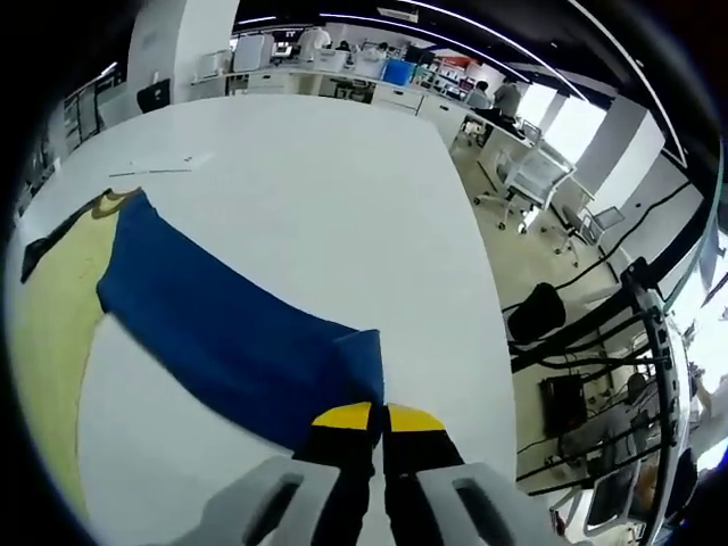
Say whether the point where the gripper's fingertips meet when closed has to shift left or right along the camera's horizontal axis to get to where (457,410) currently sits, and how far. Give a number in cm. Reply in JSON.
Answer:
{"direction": "right", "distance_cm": 5.5}

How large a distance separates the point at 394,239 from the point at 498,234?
1.915 meters

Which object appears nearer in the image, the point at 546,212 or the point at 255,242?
the point at 255,242

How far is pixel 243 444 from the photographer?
117 mm

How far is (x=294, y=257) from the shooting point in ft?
0.693

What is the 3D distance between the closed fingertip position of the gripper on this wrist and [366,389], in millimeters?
21

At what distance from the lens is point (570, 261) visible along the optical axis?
2.095 m

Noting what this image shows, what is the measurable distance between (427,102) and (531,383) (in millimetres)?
2187

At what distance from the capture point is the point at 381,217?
0.902 ft

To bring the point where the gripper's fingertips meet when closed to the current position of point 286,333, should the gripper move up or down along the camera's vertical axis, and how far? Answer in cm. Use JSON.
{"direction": "up", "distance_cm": 2.5}

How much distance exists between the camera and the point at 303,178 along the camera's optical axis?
11.39 inches

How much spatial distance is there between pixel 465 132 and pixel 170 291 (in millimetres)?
4903

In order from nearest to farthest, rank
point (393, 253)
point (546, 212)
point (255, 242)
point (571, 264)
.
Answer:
point (255, 242), point (393, 253), point (571, 264), point (546, 212)

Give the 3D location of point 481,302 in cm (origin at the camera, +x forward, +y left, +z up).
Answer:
(23.9, -11.5, -1.1)

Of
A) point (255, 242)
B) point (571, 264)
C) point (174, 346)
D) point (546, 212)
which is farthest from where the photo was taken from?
point (546, 212)

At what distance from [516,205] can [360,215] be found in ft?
7.844

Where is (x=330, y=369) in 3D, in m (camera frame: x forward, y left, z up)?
(0.147, 0.029, -0.050)

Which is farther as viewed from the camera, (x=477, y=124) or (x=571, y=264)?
(x=477, y=124)

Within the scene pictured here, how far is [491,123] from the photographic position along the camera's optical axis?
5.118ft

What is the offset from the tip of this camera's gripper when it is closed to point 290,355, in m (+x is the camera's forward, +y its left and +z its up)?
(0.025, 0.069, 0.012)

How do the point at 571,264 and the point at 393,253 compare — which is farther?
the point at 571,264

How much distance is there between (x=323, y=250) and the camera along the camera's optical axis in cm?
22.5

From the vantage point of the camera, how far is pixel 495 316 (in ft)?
0.761

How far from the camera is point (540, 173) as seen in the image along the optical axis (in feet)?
4.892

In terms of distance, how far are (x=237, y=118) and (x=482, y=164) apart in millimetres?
3087

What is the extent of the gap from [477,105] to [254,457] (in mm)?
4325

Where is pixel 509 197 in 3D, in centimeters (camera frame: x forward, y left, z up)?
(178.9, -120.7, 84.8)
